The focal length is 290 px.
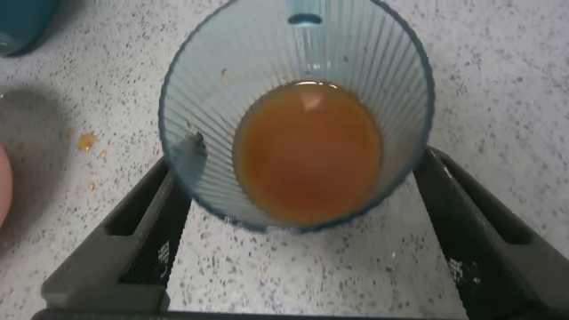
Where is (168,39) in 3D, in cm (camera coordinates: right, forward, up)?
(-9.6, 24.2, 10.4)

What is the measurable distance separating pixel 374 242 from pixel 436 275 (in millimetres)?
37

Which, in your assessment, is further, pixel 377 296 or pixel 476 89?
pixel 476 89

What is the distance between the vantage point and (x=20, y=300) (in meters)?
0.202

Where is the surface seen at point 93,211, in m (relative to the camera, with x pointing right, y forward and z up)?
(-0.138, 0.210, -0.035)

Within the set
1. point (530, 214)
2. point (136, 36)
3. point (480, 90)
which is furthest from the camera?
point (136, 36)

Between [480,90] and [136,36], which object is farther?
[136,36]

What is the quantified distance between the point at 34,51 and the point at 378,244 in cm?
34.2

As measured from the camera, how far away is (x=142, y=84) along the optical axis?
9.18 inches

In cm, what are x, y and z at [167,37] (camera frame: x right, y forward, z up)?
(-9.7, 24.2, 10.6)

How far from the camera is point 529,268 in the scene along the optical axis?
0.225 ft

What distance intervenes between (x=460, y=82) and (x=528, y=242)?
14.7 centimetres

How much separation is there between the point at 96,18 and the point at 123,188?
171 mm

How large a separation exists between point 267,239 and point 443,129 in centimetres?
13.3

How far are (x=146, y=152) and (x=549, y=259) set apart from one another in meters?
0.224

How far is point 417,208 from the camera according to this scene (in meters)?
0.173

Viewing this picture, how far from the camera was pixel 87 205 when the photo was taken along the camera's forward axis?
212mm

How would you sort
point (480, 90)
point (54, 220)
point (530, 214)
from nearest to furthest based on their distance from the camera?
point (530, 214), point (480, 90), point (54, 220)

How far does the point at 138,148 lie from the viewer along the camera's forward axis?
0.218 meters

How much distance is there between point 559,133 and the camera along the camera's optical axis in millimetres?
171

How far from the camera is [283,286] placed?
0.574 ft

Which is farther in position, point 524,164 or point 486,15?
point 486,15

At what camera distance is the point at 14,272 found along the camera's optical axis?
20.9cm
